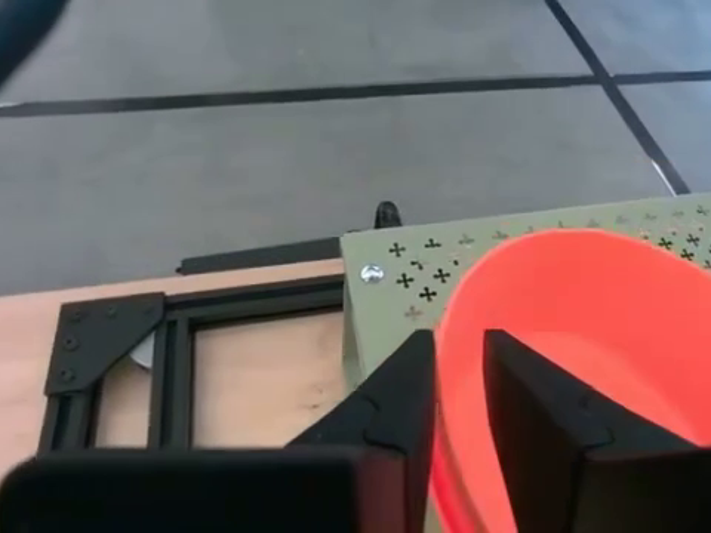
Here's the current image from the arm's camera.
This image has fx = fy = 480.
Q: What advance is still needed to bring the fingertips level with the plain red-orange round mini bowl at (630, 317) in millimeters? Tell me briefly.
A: Close to 50 mm.
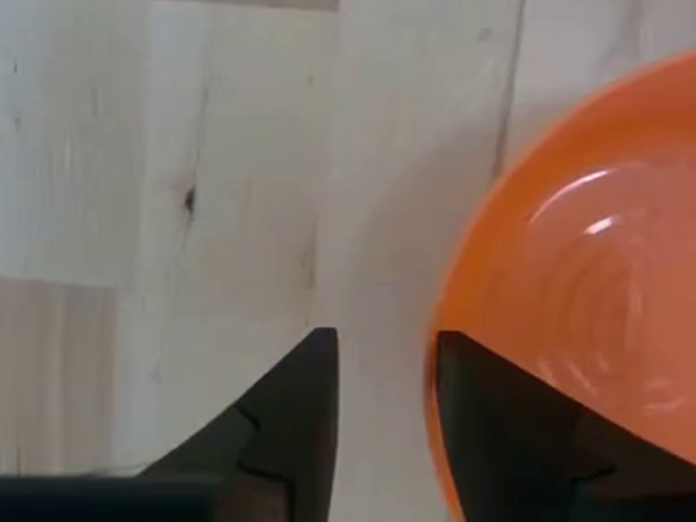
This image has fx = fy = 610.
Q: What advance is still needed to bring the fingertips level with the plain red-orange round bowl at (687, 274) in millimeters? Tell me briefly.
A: Close to 29 mm.
